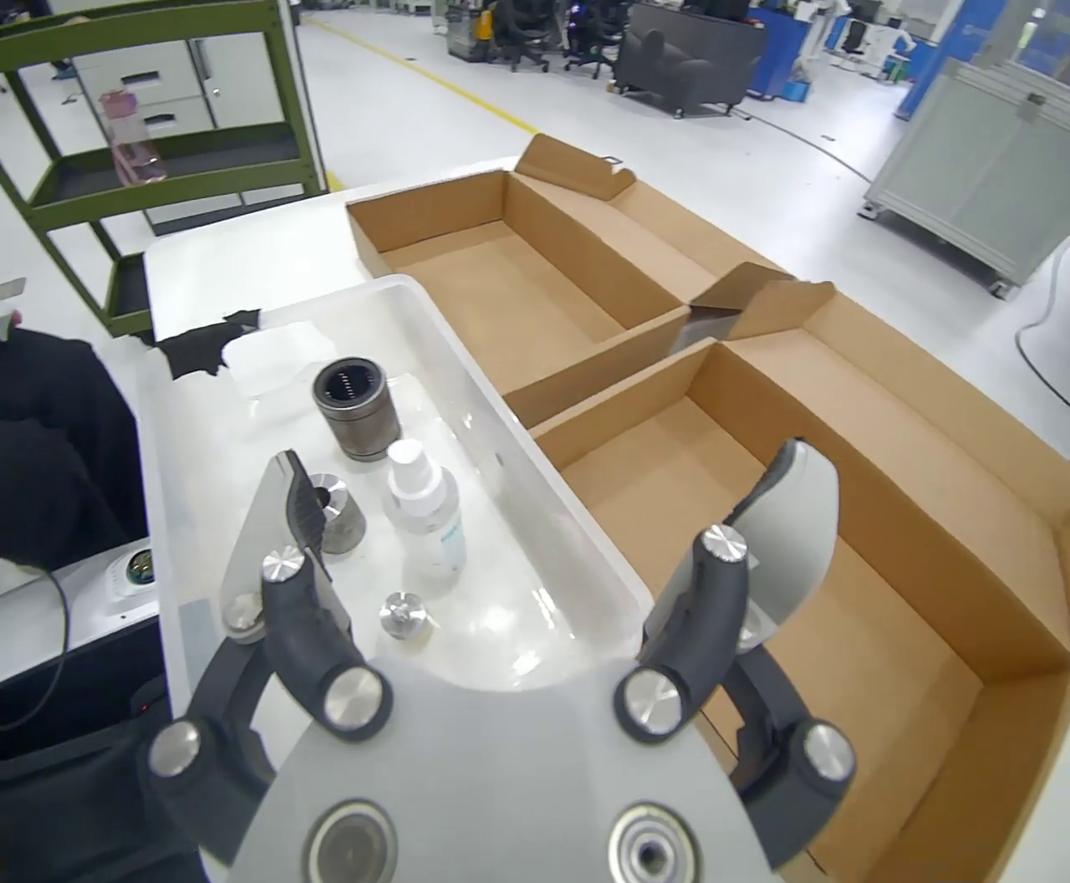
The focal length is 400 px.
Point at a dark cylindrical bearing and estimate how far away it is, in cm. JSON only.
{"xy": [355, 405], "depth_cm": 27.2}
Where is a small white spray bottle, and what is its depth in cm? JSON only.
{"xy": [426, 518], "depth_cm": 20.3}
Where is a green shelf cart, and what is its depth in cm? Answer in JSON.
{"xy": [167, 159], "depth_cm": 103.8}
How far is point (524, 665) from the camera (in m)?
0.249
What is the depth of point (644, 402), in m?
0.333
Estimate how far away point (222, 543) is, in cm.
27.8
